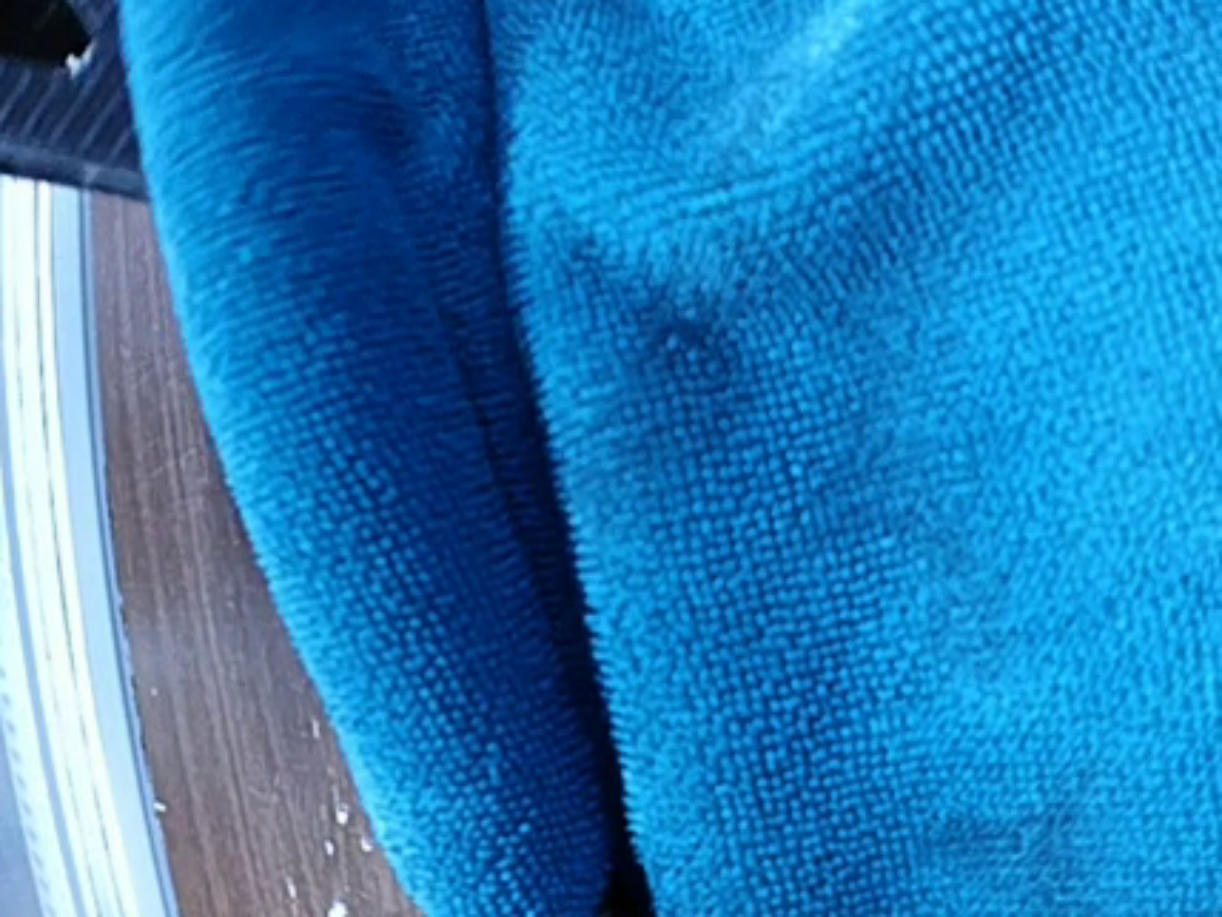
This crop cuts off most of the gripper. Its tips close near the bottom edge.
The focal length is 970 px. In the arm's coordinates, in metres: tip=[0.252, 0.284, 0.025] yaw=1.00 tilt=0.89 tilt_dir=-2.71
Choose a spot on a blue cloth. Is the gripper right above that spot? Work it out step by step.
Blue cloth: at (864, 169)
Spot straight below the gripper: (619, 869)
Error right in the image ~ 0.035 m
Error up in the image ~ 0.070 m
Image right, in the arm's axes = (cos(yaw), sin(yaw)) = (cos(1.00), sin(1.00)) = (0.540, 0.841)
Image up, in the arm's axes = (-sin(yaw), cos(yaw)) = (-0.841, 0.540)
Move = error right * image right + error up * image up = 0.035 * (0.540, 0.841) + 0.070 * (-0.841, 0.540) = (-0.040, 0.067) m
New position = tip + move = (0.252, 0.284) + (-0.040, 0.067) = (0.212, 0.351) m
Distance to move = sqrt((-0.040)**2 + 0.067**2) = 0.078 m
Lined up (within 0.02 m)? 0.078 >= 0.02, so no
